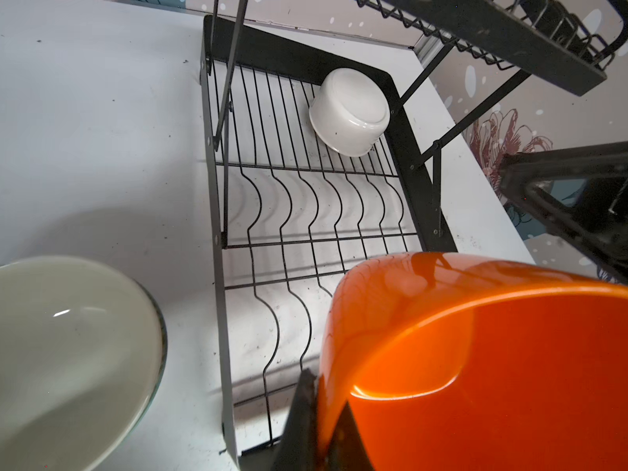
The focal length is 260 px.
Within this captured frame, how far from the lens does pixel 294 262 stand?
303 mm

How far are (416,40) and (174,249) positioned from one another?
739 mm

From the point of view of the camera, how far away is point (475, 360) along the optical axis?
0.461 feet

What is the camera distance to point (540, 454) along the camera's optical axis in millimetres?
115

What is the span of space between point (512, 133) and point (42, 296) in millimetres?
769

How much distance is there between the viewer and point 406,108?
530mm

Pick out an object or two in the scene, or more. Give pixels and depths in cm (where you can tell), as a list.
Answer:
- patterned bowl (44, 354): 18.5 cm
- white bowl (349, 112): 32.6 cm
- rack (415, 163): 37.2 cm
- orange bowl (513, 367)

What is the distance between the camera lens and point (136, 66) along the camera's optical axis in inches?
12.27

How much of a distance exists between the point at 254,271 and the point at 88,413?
0.155 m

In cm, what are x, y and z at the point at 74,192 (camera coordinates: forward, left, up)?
(24.3, 21.8, 3.7)

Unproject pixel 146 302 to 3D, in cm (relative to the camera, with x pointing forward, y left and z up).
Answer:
(17.0, 10.6, -3.9)

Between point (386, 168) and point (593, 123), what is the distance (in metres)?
0.404

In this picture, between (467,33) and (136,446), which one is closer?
(467,33)

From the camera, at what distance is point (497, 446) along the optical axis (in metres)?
0.125

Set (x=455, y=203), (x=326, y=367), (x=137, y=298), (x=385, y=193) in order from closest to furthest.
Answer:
(x=326, y=367) → (x=137, y=298) → (x=385, y=193) → (x=455, y=203)

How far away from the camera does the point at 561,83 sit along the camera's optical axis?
0.190 m

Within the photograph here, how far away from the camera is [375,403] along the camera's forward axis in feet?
0.458

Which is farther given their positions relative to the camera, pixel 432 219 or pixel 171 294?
pixel 432 219
